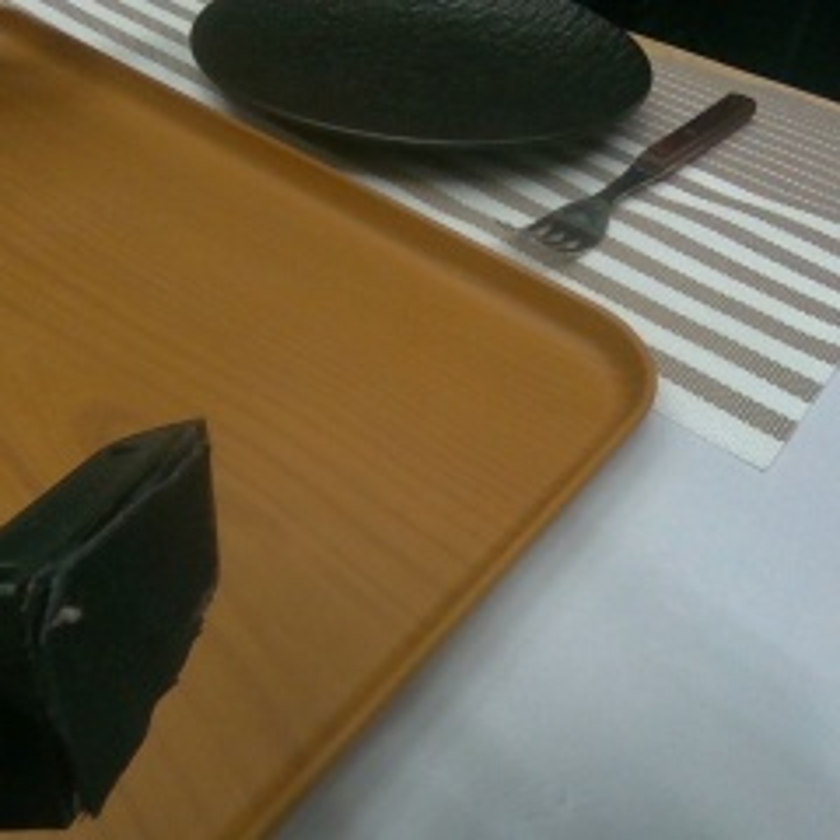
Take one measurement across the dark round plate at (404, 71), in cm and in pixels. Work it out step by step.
Physical size: about 19.4 cm
Edge pixels: (204, 73), (649, 73)
Apparent size = 649 - 204 = 445 px
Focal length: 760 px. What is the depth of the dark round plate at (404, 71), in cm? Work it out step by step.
Depth = focal length * physical size / apparent size = 760 * 19.4 / 445 = 33.1 cm
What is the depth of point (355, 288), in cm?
24.7
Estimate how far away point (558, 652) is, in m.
0.17
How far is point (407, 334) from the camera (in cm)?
23.4
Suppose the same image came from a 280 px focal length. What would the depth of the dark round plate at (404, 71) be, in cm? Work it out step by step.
Depth = focal length * physical size / apparent size = 280 * 19.4 / 445 = 12.2 cm
